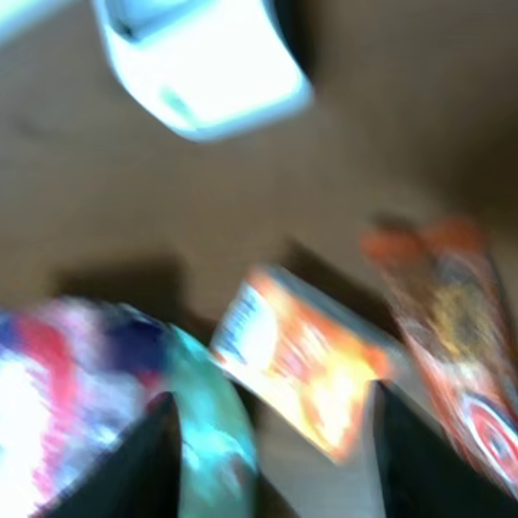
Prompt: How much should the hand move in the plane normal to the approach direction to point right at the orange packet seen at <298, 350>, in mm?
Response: right by 15, down by 51

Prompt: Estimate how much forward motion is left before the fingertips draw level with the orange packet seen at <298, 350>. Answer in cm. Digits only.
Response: 9.7

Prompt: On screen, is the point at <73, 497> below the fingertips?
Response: Yep.

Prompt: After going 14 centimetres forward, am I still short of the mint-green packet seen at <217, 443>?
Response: Nope.

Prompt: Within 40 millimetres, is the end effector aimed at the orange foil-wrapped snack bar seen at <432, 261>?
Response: Nope.

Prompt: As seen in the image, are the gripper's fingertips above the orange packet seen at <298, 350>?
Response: Nope.

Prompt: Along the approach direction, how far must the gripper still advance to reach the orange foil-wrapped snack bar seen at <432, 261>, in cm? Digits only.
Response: 12.0

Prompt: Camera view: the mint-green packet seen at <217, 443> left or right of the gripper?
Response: left

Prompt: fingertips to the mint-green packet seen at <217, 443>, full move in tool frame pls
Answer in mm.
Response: left by 21, down by 93, forward by 84

